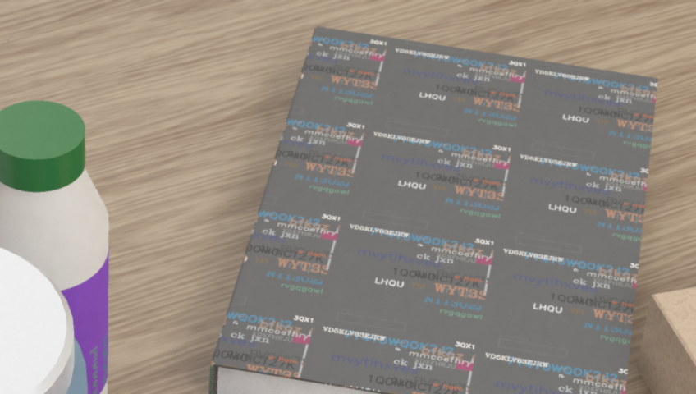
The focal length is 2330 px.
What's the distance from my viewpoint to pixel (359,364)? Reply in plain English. 0.801 m, roughly.
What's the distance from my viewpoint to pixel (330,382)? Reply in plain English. 0.793 m, roughly.
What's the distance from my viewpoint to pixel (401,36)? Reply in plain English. 0.983 m, roughly.
